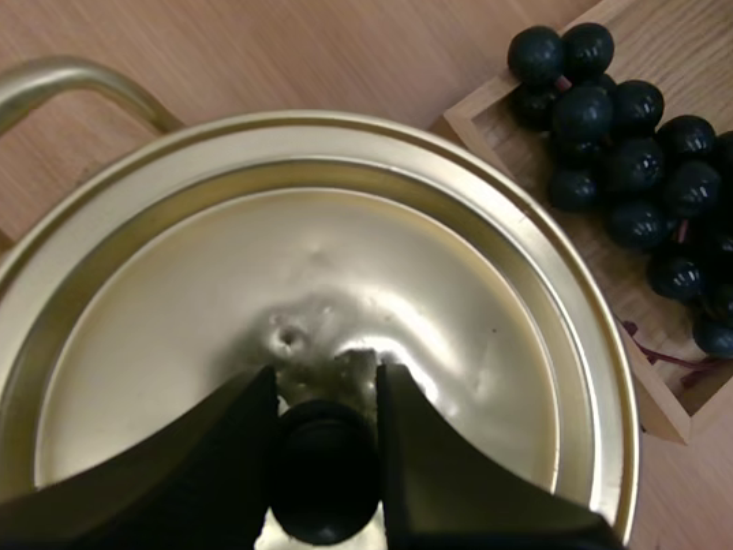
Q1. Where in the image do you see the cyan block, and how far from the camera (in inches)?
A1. Can't see any cyan block.

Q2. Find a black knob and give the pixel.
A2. [325, 474]

